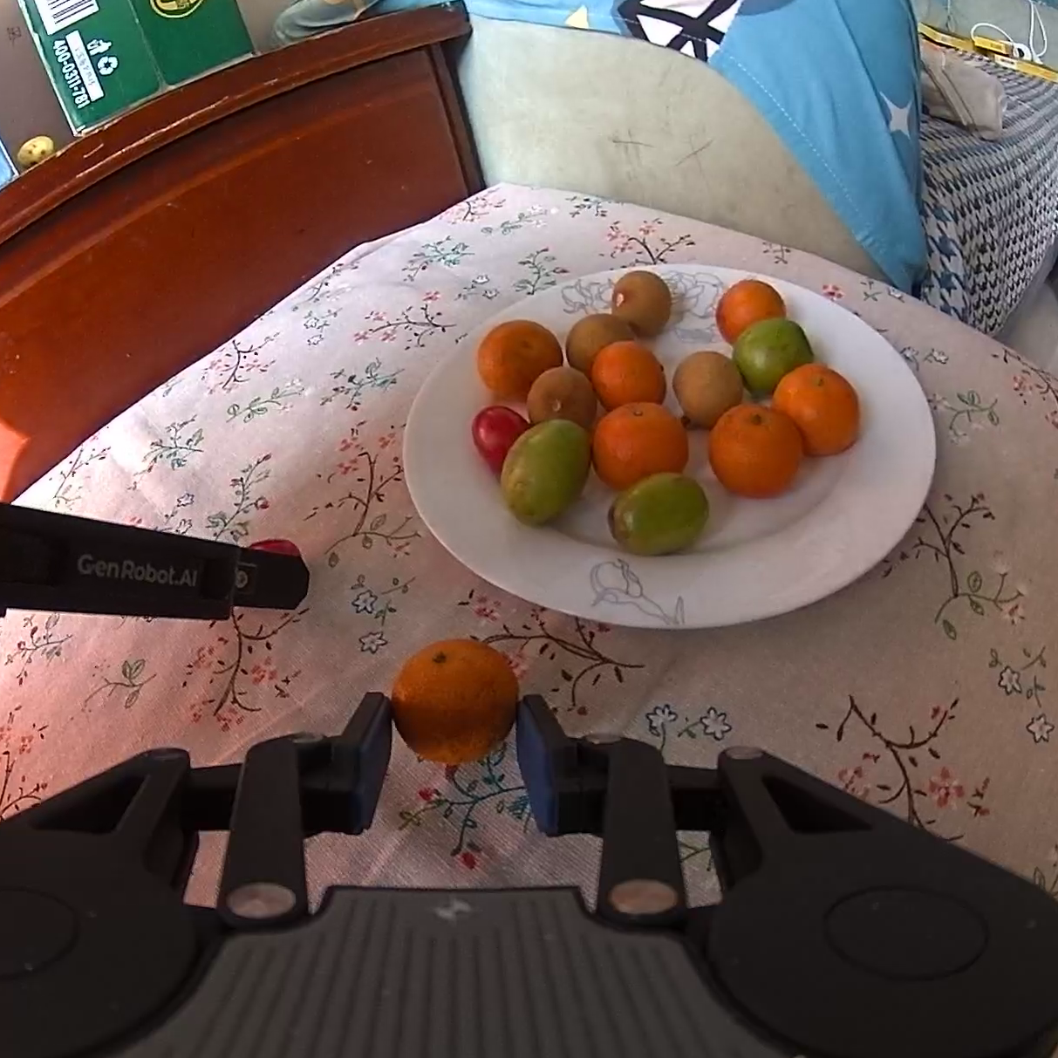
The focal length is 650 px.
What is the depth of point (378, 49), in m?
0.327
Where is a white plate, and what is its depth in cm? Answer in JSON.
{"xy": [762, 558], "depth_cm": 17.8}
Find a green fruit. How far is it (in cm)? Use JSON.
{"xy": [549, 460], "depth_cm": 20.1}
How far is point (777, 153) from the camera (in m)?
0.253
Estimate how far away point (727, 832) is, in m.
0.076
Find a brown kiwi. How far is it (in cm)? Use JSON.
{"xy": [641, 298], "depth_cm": 25.3}
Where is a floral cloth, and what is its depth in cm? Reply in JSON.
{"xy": [975, 688], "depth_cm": 14.0}
